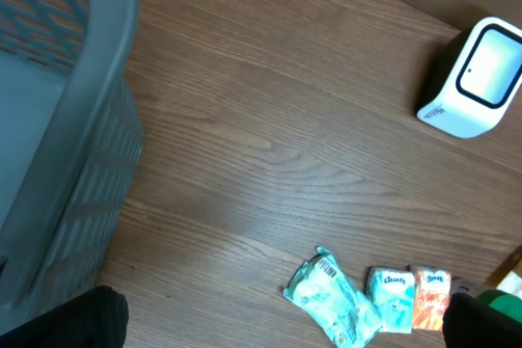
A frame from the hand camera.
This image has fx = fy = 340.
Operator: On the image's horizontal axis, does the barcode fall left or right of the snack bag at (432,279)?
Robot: Left
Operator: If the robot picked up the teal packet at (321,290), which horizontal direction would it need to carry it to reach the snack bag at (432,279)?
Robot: Right
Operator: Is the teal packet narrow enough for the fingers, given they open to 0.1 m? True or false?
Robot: True
